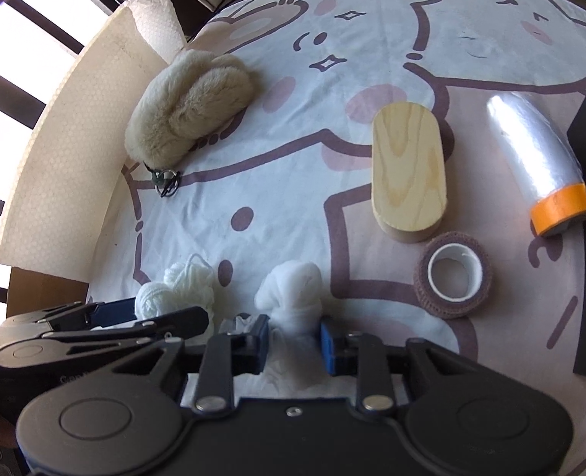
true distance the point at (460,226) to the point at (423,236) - 1 inch
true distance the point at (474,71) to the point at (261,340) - 10 inches
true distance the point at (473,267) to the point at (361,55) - 8 inches
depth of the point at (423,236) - 6 inches
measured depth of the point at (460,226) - 6 inches
